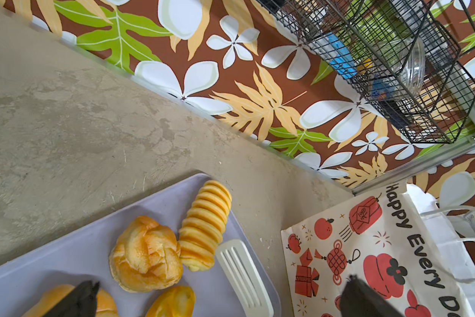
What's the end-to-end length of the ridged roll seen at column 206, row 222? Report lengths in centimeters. 14.2
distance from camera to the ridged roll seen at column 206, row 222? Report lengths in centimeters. 38.7
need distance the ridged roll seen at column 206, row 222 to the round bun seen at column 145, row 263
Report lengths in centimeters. 11.1
